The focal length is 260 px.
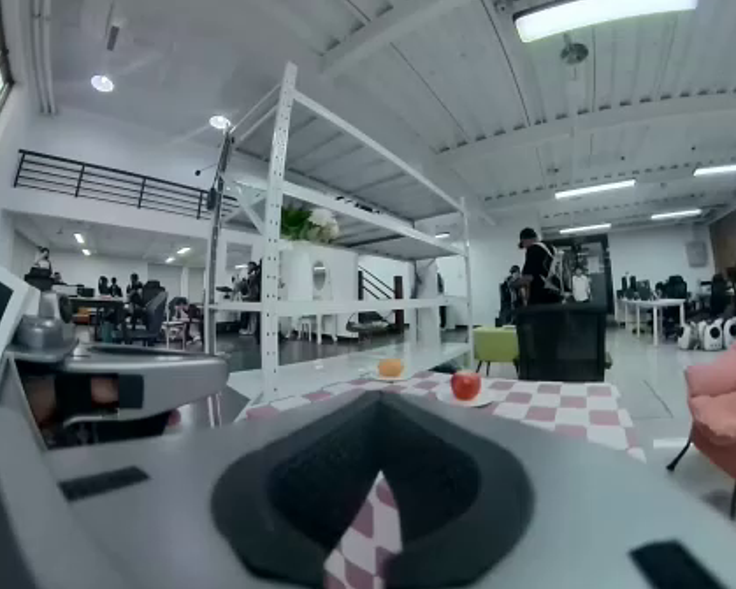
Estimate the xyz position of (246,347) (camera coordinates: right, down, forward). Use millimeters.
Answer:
(-1971, 878, 4191)

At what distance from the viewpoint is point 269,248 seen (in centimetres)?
81.6

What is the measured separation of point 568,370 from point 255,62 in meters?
2.725

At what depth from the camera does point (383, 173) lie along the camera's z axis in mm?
1571

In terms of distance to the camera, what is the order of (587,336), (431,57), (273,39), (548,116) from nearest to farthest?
(587,336) → (273,39) → (431,57) → (548,116)

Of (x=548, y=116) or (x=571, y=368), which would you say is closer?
(x=571, y=368)

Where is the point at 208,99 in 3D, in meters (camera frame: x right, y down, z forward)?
(-1.315, -1.504, 1.636)

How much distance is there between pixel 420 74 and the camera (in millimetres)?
1722

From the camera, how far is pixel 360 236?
5.406ft

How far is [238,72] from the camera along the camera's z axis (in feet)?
4.706

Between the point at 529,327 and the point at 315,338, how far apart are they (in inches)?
166.17

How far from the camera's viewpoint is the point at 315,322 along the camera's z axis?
4802 millimetres

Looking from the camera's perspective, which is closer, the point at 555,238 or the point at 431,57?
the point at 431,57

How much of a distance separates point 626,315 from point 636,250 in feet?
4.861

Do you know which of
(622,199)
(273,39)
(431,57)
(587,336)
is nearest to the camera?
(587,336)

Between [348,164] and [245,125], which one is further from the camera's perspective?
[348,164]

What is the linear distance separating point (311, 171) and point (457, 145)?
211.2 cm

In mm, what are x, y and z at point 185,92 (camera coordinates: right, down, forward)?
(-1451, -1495, 1500)

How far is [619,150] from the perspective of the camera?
2278 mm

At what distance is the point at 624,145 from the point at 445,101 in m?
2.506

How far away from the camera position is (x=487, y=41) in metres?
1.300

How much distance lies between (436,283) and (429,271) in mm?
157

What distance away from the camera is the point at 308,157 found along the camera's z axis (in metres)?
1.365
